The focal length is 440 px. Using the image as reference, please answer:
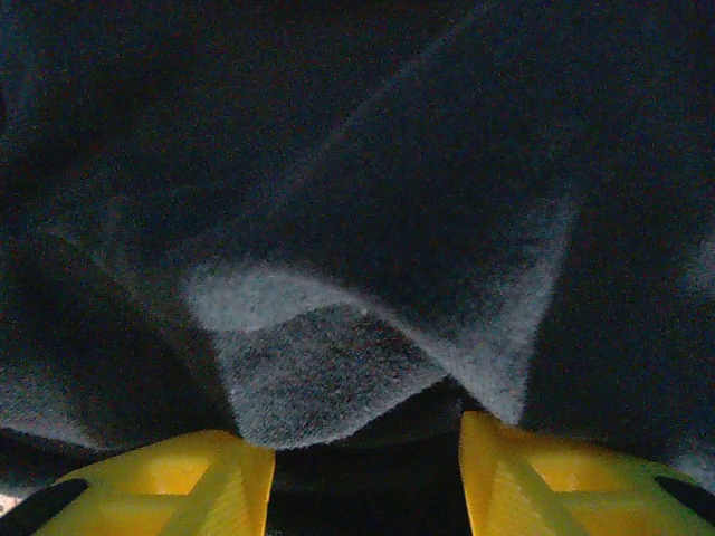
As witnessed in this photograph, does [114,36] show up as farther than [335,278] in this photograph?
Yes

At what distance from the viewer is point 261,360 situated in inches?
3.10

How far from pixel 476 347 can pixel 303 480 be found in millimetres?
51

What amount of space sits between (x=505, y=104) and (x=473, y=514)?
0.252 ft

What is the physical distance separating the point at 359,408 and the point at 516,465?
0.092ft

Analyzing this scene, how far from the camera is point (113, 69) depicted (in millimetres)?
94

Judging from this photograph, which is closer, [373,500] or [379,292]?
[379,292]

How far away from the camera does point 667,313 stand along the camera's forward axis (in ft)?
0.241

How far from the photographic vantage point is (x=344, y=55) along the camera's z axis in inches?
3.49

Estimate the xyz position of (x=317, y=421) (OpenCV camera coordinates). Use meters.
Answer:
(-0.008, 0.027, 0.080)

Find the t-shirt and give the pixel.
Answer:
(335,168)

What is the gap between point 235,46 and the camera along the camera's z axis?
0.301 ft

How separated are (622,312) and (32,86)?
125mm

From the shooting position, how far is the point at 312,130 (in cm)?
8.7

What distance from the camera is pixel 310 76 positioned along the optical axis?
0.090 metres

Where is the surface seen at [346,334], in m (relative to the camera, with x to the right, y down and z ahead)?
(-0.002, 0.011, 0.080)

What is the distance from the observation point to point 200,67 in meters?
0.093
